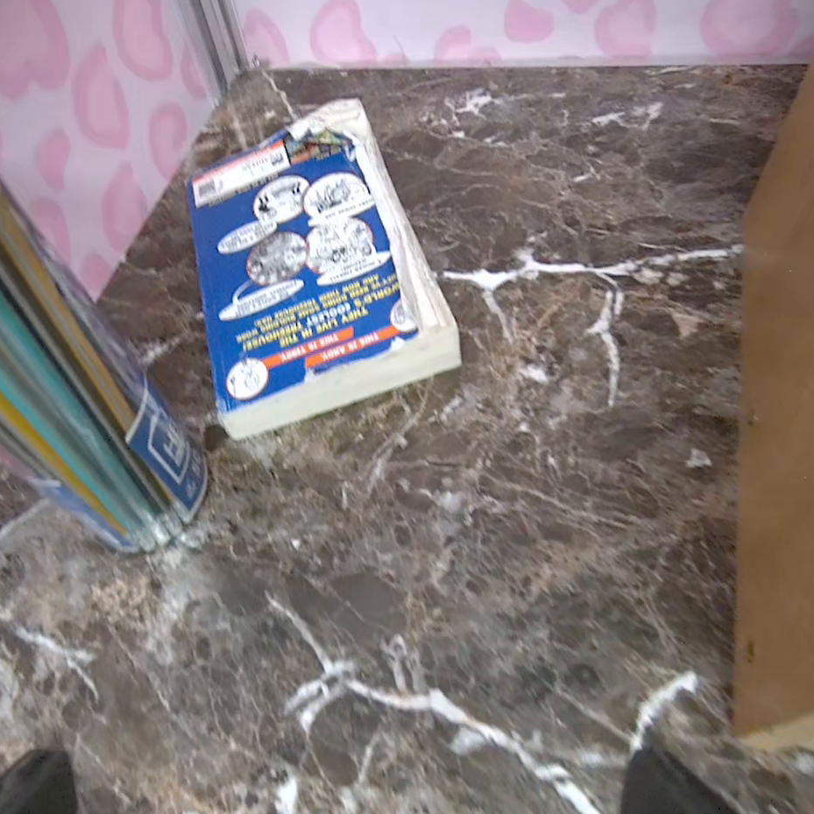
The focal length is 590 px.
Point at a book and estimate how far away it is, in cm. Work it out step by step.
Position in the image: (331, 326)
Opposite edges: (203, 300), (411, 228)
Span in the image = sqrt((411 - 203)**2 + (300 - 228)**2) = 220 px
Actual span ~ 12.6 cm
Depth = focal length * actual span / span in the image = 590 * 12.6 / 220 = 33.8 cm
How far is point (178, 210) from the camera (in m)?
0.432
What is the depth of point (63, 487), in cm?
24.5
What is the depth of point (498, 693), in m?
0.239
